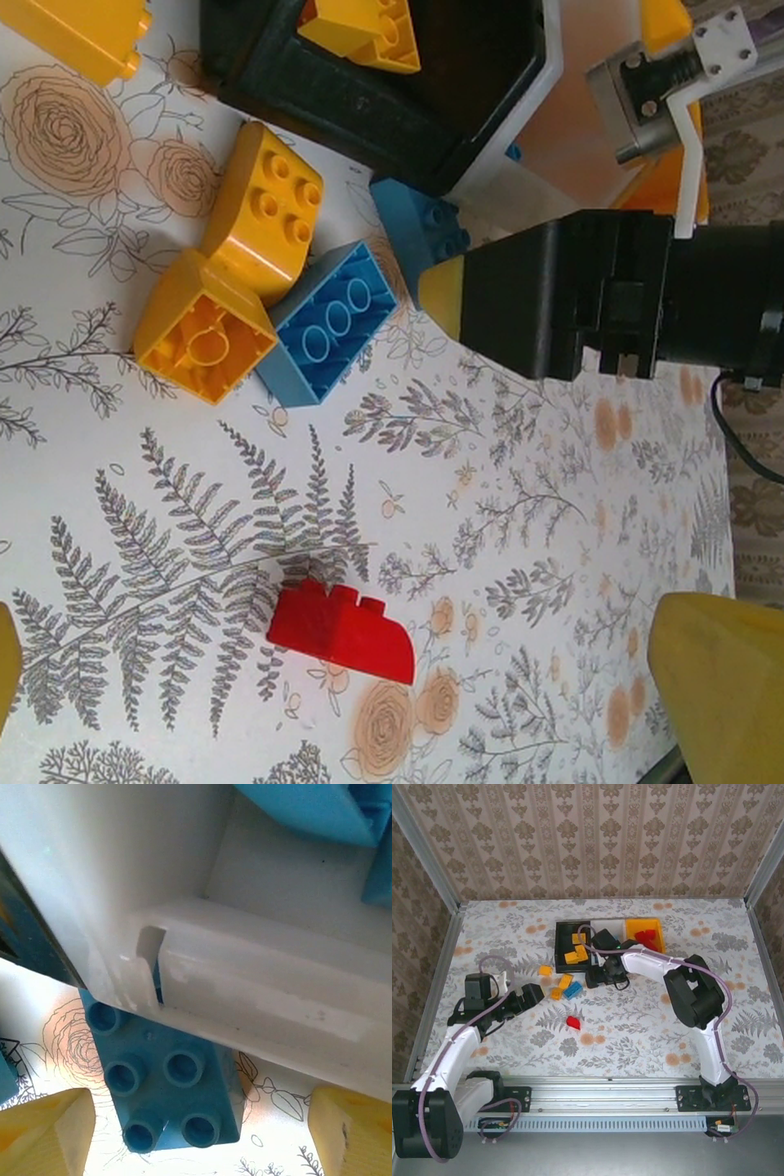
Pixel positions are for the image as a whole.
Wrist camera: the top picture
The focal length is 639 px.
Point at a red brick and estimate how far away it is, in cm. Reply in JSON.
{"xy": [341, 629], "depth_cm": 20.9}
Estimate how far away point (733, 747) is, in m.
0.076
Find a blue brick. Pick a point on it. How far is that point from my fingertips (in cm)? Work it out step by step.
Where the fingertips would meet: at (333, 626), depth ≈ 9.4 cm
Blue brick: at (328, 319), depth ≈ 24.0 cm
Forward = object depth - fingertip depth = 24.0 - 9.4 = 14.6 cm
Right of the fingertips ≈ 0.1 cm
Down from the fingertips ≈ -6.2 cm
Total distance = sqrt(forward^2 + right^2 + down^2) = sqrt(14.6^2 + 0.1^2 + (-6.2)^2) = 15.9 cm
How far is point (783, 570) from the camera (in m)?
0.698
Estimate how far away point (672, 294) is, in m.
0.240
